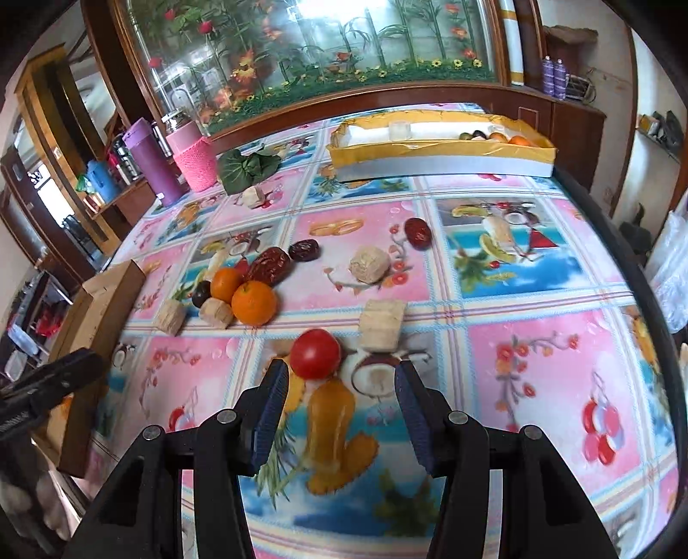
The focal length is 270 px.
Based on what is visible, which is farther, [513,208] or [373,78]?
[373,78]

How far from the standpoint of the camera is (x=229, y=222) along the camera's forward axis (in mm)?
328

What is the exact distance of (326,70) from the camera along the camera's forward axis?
0.992 m

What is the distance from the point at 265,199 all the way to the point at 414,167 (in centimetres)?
20.2

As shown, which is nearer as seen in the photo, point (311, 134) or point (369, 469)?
point (369, 469)

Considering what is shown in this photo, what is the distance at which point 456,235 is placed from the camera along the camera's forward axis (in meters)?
0.216

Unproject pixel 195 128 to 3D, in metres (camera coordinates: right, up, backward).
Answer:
(-0.285, 0.298, -0.393)

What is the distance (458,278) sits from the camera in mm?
186

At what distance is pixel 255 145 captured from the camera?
531mm

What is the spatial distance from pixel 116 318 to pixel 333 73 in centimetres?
131.5

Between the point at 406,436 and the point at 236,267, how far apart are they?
222 millimetres

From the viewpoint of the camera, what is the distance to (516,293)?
0.164m

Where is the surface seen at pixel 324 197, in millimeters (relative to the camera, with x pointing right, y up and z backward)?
(-23, 99, -306)

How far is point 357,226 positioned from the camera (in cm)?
25.2

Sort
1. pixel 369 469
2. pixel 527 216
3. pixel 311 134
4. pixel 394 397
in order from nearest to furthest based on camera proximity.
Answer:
pixel 369 469 < pixel 394 397 < pixel 527 216 < pixel 311 134

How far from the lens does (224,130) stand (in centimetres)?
116.3

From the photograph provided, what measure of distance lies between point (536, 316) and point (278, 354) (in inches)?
7.32

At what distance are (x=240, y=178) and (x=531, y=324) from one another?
433mm

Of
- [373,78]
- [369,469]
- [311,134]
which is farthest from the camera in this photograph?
[373,78]

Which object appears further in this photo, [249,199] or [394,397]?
[249,199]

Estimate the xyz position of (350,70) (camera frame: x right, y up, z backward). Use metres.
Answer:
(0.034, 1.006, -0.975)

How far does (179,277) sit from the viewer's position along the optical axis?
28.1 centimetres

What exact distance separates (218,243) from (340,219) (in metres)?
0.155
